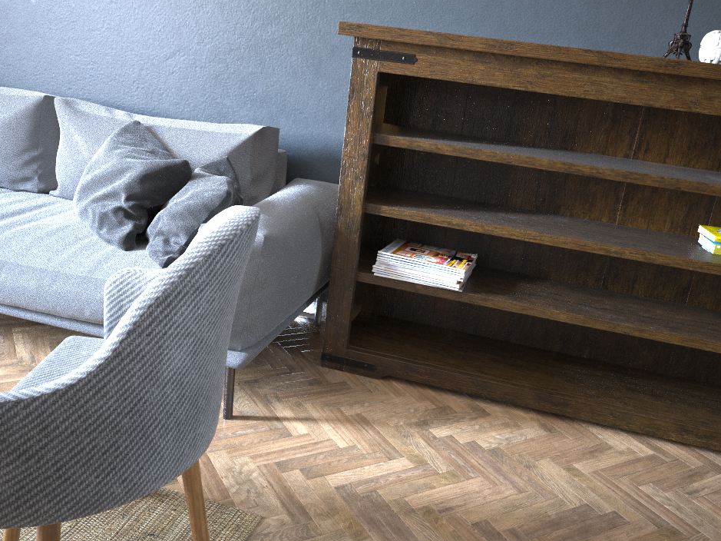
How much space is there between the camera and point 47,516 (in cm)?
104

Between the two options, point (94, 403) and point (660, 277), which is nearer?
point (94, 403)

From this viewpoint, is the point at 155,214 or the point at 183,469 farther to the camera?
the point at 155,214

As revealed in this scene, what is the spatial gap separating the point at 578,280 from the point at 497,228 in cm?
51

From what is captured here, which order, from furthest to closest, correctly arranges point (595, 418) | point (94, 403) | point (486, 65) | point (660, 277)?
point (660, 277)
point (595, 418)
point (486, 65)
point (94, 403)

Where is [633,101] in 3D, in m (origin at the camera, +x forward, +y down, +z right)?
(1.94, -0.48, 0.78)

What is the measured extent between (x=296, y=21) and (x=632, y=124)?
127cm

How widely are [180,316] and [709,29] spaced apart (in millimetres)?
2014

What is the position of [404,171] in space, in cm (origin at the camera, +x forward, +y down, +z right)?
(257, -37, 17)

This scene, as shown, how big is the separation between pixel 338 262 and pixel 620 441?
1091 mm

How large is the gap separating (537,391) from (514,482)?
0.43m

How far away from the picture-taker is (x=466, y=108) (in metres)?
2.44

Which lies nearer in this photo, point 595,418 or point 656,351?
point 595,418

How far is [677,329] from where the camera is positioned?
7.09 feet

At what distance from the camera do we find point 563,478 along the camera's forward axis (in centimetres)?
195

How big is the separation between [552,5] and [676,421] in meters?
1.44

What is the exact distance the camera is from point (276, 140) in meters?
2.52

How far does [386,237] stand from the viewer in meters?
2.66

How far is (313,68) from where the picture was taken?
8.53ft

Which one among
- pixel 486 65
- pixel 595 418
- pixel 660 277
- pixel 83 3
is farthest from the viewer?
pixel 83 3

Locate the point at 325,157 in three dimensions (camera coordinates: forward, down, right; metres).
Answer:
(2.69, -0.44, -0.14)

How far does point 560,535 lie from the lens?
1707mm

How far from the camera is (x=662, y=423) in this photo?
7.12 feet
